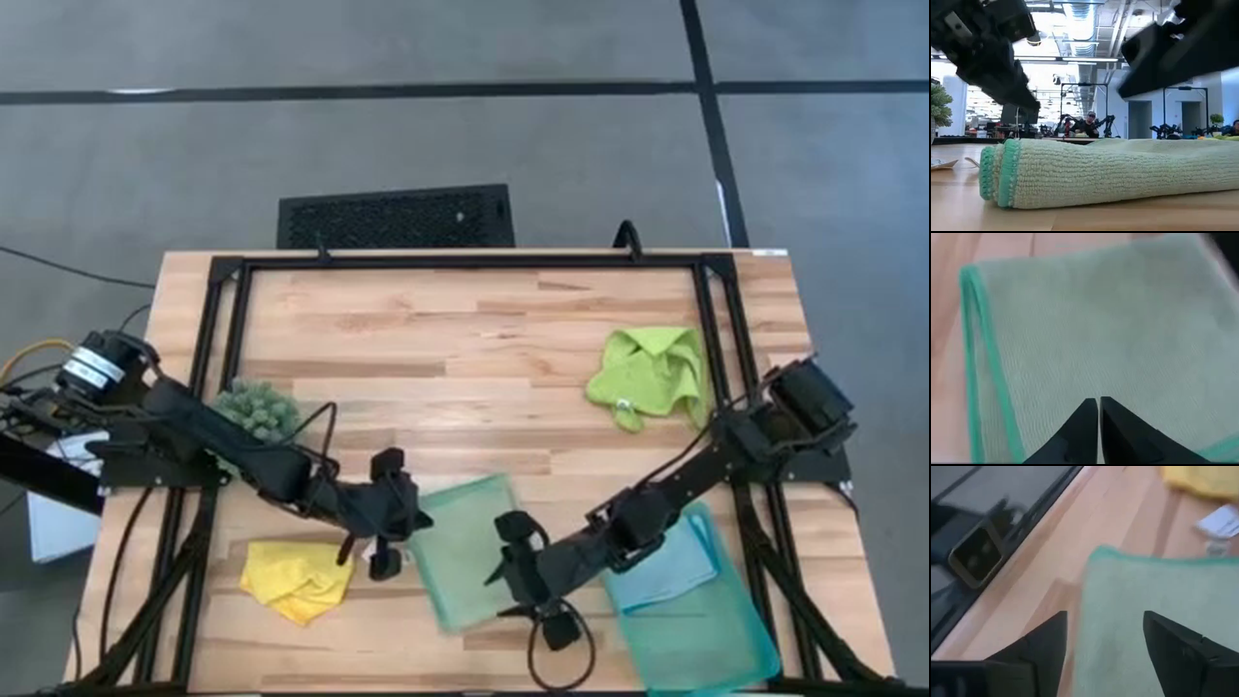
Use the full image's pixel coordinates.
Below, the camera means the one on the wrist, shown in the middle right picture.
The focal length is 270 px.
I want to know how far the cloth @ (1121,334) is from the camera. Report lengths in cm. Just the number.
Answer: 20.8
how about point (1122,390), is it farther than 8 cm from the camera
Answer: Yep.
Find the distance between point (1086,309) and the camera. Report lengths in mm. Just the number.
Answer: 215
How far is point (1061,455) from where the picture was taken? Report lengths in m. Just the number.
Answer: 0.060
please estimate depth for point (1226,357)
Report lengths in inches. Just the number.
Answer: 8.4
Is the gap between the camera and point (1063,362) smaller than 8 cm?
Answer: Nope.
